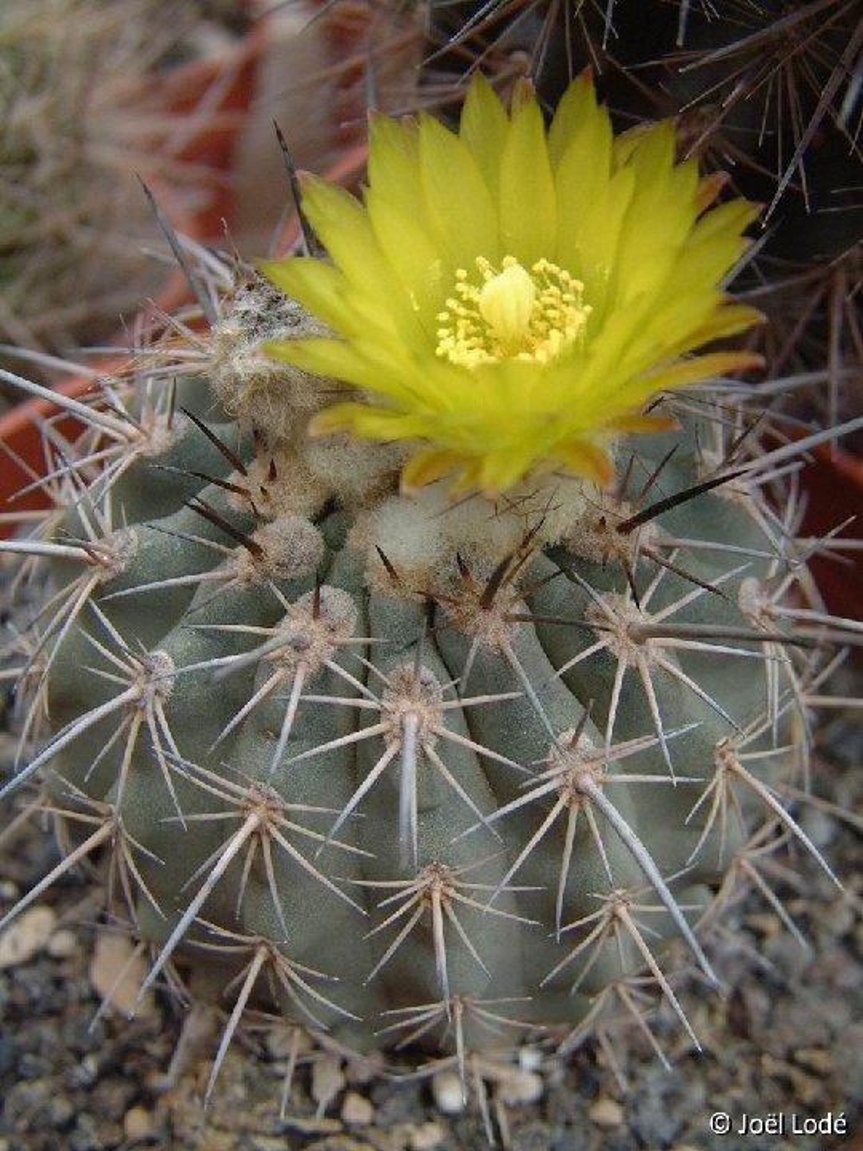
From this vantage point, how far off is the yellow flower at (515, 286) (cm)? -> 18.1 cm.
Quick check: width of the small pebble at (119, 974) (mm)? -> 6 mm.
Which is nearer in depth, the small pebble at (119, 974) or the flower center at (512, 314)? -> The flower center.
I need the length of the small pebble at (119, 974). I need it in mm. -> 10 mm.
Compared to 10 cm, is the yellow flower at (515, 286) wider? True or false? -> False.
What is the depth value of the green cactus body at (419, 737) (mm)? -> 185 mm.
